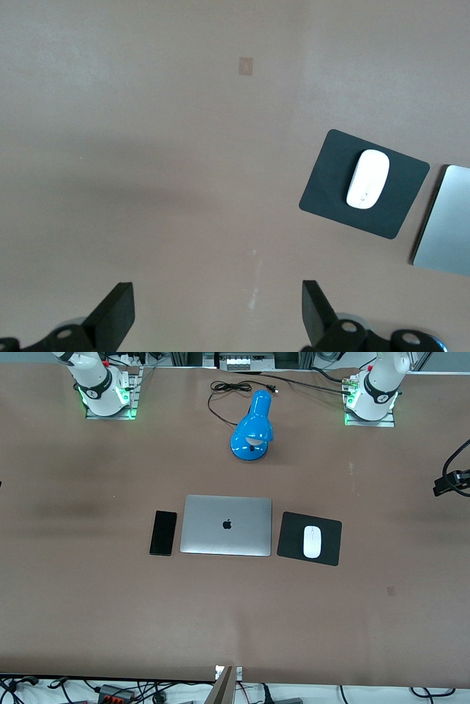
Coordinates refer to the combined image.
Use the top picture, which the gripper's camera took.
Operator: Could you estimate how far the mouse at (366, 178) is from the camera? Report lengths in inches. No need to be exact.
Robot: That's 20in.
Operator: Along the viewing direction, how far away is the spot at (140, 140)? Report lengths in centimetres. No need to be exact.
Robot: The camera is 52cm from the spot at (140, 140).
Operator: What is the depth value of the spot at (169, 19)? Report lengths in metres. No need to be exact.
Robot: The depth is 0.48m.
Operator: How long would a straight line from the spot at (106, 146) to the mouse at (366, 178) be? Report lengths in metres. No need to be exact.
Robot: It's about 0.48m.
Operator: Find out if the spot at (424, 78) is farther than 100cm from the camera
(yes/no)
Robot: No.
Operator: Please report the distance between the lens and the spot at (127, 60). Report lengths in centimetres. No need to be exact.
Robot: Approximately 49cm.
